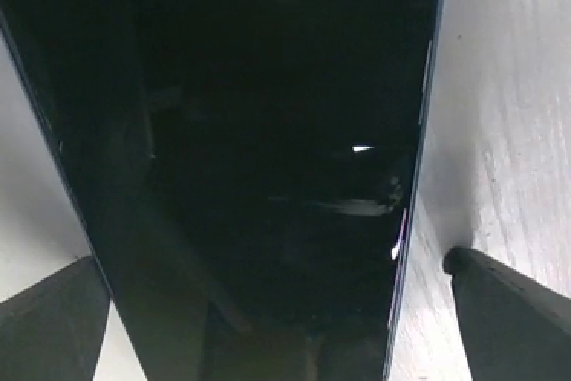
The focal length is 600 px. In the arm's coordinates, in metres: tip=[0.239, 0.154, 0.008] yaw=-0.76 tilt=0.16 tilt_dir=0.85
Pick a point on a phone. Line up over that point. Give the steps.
Phone: at (219, 45)
Where the gripper would land: (279, 262)
Error right in the image ≈ -0.010 m
Error up in the image ≈ 0.065 m
Image right, in the arm's axes = (cos(yaw), sin(yaw)) = (cos(-0.76), sin(-0.76)) = (0.725, -0.689)
Image up, in the arm's axes = (-sin(yaw), cos(yaw)) = (0.689, 0.725)
Move = error right × image right + error up × image up = -0.010 × (0.725, -0.689) + 0.065 × (0.689, 0.725) = (0.038, 0.054) m
New position = tip + move = (0.239, 0.154) + (0.038, 0.054) = (0.277, 0.208) m
Distance to move = √(0.038² + 0.054²) = 0.066 m
Lined up before the move (within 0.02 m)? 0.066 ≥ 0.02, so no
